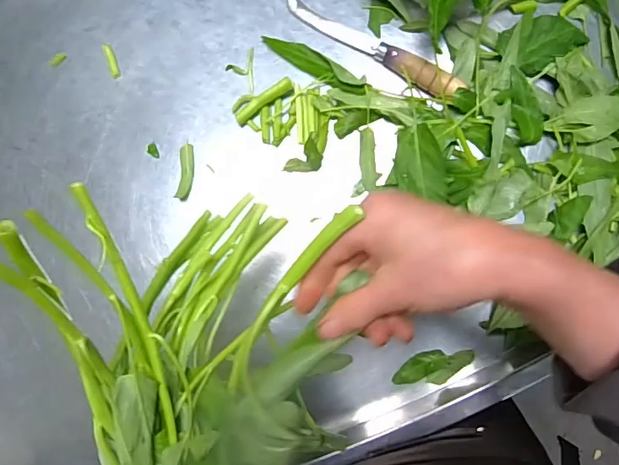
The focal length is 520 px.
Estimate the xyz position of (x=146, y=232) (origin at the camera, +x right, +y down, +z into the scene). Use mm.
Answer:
(-160, 0, 497)

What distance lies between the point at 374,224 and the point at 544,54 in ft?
1.089

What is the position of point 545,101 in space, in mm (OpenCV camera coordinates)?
(237, -131, 470)

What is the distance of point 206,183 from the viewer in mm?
494

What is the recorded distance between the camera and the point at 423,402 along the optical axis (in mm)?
472

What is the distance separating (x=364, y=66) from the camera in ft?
1.635

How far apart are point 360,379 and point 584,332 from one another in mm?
274

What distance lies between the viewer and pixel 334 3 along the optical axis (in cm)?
50.3

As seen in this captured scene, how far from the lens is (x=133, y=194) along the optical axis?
0.493 m

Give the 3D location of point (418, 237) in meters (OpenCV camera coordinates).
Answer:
(0.055, 0.002, 0.258)

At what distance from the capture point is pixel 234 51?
49.9cm

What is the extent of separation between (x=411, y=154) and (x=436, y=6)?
136 millimetres

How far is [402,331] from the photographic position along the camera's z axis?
29.5cm

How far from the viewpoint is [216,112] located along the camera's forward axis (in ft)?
1.627

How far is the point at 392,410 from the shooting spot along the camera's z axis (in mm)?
470

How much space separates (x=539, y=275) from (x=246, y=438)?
0.616ft
